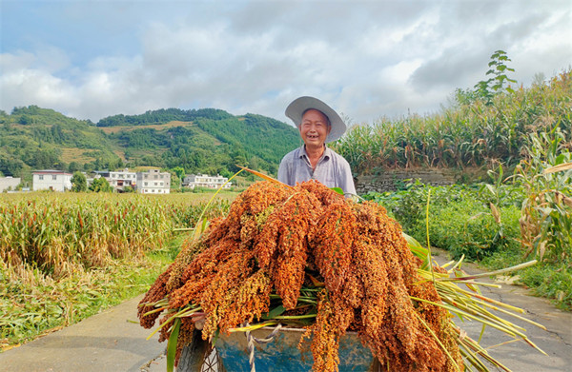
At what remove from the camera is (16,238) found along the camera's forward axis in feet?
17.2

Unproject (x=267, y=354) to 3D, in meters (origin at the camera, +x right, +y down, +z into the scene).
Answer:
(-0.06, 0.57, 1.21)

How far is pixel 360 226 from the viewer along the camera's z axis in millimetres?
1200

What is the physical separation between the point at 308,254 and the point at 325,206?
0.67 ft

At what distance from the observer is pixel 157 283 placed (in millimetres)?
1393

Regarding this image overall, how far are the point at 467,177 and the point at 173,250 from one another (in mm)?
8944

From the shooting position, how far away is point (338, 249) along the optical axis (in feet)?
3.69

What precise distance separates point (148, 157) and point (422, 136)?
67.6 metres

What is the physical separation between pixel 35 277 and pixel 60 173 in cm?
7104

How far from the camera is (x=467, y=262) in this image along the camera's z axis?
6.28 m

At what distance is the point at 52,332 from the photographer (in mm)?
3832

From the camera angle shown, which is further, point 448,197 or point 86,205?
point 448,197

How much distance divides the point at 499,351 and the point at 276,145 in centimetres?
6159

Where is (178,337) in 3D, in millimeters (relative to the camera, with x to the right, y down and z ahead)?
(-384, 542, 1282)

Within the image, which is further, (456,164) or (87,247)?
(456,164)

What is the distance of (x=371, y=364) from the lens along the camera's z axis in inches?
47.9

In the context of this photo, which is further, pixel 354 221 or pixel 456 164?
pixel 456 164

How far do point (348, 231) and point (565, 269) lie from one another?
490 centimetres

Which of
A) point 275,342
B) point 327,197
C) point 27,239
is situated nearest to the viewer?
point 275,342

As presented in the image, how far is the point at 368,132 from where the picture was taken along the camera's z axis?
45.2 feet

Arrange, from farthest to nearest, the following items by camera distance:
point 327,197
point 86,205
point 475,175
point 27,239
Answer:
point 475,175
point 86,205
point 27,239
point 327,197

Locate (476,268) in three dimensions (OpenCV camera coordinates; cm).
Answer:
(309, 135, 582)

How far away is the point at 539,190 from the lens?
507 centimetres
